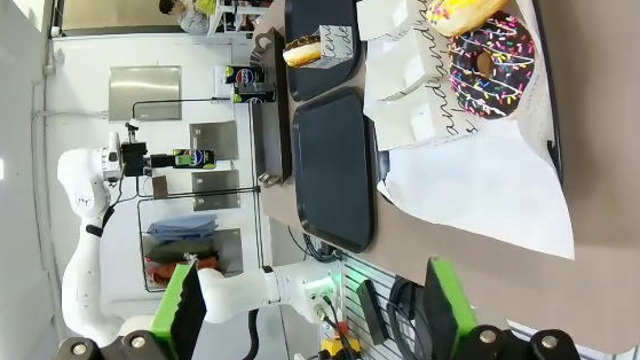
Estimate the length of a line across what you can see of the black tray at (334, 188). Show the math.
Physical span ≈ 27.1 cm
Opposite edges: (329, 94), (336, 246)
Span in pixels = sqrt((336 - 329)^2 + (246 - 94)^2) = 152 px
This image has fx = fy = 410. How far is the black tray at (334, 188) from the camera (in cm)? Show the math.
Distance from the camera = focal length * physical span / span in pixels = 410 * 27.1 / 152 = 73.1 cm
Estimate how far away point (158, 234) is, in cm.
339.2
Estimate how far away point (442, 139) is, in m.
0.397
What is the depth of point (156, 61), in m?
3.515
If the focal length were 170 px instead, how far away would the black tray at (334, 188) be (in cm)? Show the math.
Distance from the camera = focal length * physical span / span in pixels = 170 * 27.1 / 152 = 30.3 cm
